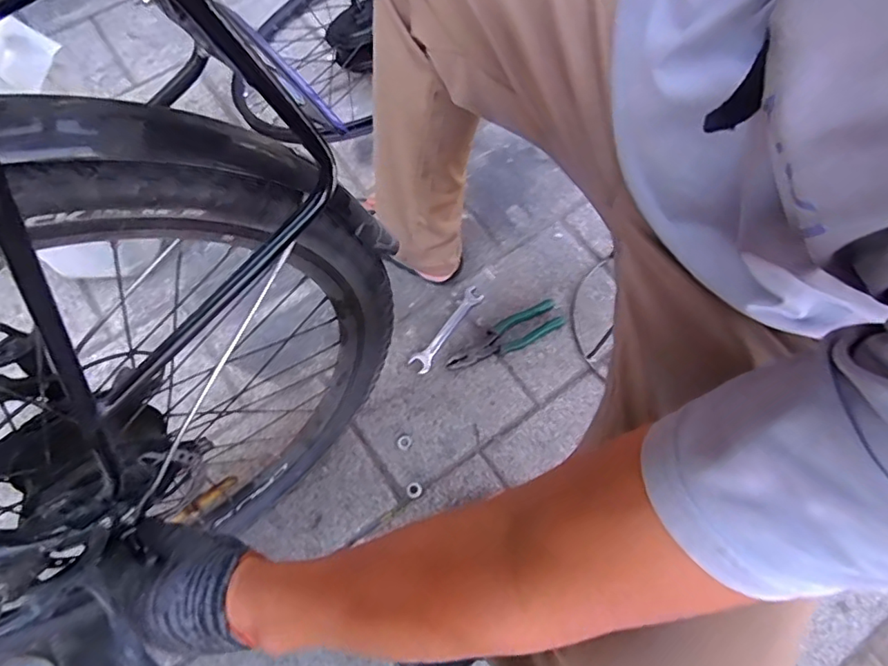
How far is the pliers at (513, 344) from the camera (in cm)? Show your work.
Opposite edges: (446, 362), (554, 308)
Real size across the line of sight ≈ 19.6 cm
Size in the image = √((554 − 446)² + (362 − 308)²) = 121 px
Focal length ≈ 550 px
Distance from the camera = focal length × real size ÷ size in the image = 550 × 19.6 ÷ 121 = 89.1 cm
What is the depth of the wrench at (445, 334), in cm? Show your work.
Opposite edges: (482, 294), (418, 373)
Real size across the line of sight ≈ 16.6 cm
Size in the image = √((482 − 418)² + (373 − 294)²) = 102 px
Distance from the camera = focal length × real size ÷ size in the image = 550 × 16.6 ÷ 102 = 89.5 cm
